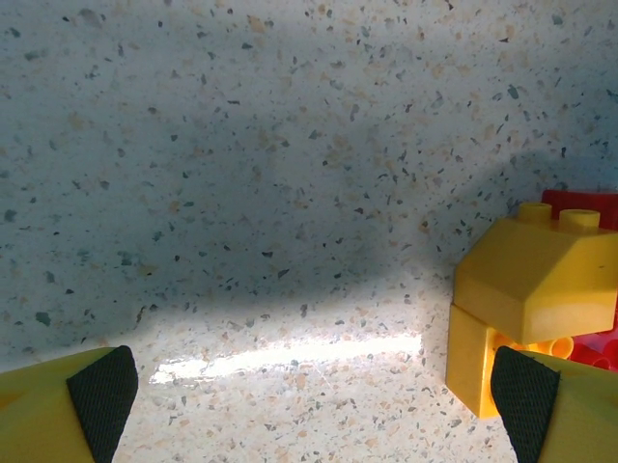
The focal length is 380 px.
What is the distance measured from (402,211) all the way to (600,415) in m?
0.071

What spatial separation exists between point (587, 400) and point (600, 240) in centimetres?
5.4

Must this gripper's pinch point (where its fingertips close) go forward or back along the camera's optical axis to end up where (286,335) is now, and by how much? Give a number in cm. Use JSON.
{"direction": "forward", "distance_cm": 2.5}

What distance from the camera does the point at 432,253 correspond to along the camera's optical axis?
125 mm

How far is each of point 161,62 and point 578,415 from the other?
118 millimetres

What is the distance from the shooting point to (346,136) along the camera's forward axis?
111 mm

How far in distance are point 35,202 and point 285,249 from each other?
0.221 ft

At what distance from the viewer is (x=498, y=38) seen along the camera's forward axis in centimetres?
11.6

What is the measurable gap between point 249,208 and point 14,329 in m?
0.071

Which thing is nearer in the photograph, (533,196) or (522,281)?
(522,281)

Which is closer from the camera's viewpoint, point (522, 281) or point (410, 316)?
point (522, 281)

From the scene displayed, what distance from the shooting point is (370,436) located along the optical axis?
0.436ft

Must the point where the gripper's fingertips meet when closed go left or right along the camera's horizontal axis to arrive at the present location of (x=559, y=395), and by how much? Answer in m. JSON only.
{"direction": "right", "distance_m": 0.045}

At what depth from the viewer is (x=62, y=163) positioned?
96mm

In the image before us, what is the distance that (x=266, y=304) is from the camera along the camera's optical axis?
0.378 ft

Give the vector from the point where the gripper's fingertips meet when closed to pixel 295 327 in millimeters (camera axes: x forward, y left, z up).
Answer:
(26, 5, 4)

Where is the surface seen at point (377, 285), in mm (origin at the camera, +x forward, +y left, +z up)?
(122, -22, -18)

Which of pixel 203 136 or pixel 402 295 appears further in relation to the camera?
pixel 402 295

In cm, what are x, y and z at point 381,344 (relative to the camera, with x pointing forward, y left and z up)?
(12.7, -2.5, -3.9)

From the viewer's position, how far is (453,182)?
122 millimetres

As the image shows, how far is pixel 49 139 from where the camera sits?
3.71 inches

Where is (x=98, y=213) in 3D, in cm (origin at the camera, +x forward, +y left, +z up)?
(10.0, 5.7, 0.5)

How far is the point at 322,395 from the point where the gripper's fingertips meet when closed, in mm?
39

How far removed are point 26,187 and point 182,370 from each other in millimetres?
66

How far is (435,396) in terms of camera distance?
13.6cm
